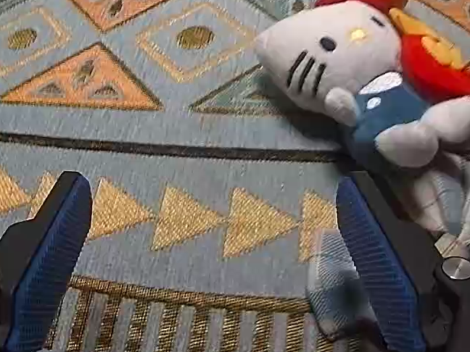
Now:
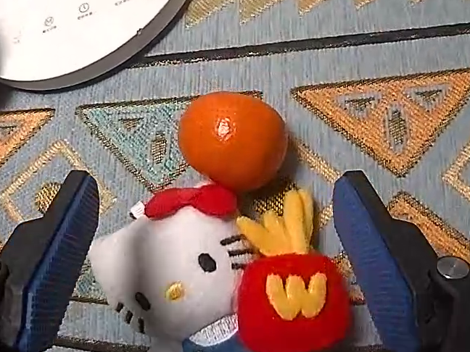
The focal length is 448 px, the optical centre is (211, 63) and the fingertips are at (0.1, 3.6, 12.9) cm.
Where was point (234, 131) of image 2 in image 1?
out of view
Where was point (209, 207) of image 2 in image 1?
[370, 1]
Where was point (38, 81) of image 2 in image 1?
out of view
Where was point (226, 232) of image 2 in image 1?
[384, 17]
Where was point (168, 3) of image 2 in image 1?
out of view
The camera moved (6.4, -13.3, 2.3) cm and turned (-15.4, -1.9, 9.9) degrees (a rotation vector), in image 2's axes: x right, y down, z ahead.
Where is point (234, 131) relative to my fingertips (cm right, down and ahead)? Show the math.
In image 1: out of view, so can't triangulate
Depth: about 14.4 cm
Right of the camera = (x - centre x) * depth / focal length = (234 - 211) * 14.4 / 448 = 0.7 cm
Down from the camera = (y - centre y) * depth / focal length = (131 - 63) * 14.4 / 448 = 2.2 cm
Offset = (right, down, depth) - fingertips = (0.7, 2.2, 14.4) - (0.1, 3.6, 12.9) = (0.6, -1.4, 1.5) cm
Is that point where the fingertips would close? no
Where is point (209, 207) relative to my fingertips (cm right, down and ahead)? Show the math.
In image 1: (370, 1)
Lens distortion: small
With the camera's turn undone = (370, 1) rotated by (15.4, 1.9, -9.9) degrees = (376, -163)
Disparity in y = -163 - 207 = -370 px
Pixels from centre = -163 - 63 = -226 px
Depth = (focal length * move down - pixels from centre * move ahead) / disparity = (448 * (-13.3) - (-226) * 2.3) / (-370) = (-5958.4 - (-519.8)) / (-370) = -5438.6 / (-370) = 14.7 cm
Right of the camera: about 0.0 cm
Down from the camera: about 4.9 cm
Offset = (right, down, depth) - fingertips = (0.0, 4.9, 14.7) - (0.1, 3.6, 12.9) = (-0.1, 1.3, 1.8) cm
Is that point where the fingertips would close? maybe
